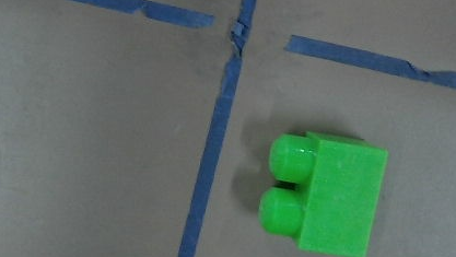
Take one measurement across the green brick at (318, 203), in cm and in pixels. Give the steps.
Actual size ≈ 6.4 cm
Endpoints: (310, 249), (332, 135)
Size in the image = √((332 - 310)² + (249 - 135)²) = 116 px
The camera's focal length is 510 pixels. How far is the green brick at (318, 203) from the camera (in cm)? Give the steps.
Distance from the camera = focal length × actual size / size in the image = 510 × 6.4 / 116 = 28.1 cm
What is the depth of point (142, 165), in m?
0.309
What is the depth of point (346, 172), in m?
0.276
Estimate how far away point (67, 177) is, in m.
0.310
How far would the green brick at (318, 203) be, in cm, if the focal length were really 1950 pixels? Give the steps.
Distance from the camera = focal length × actual size / size in the image = 1950 × 6.4 / 116 = 107.6 cm
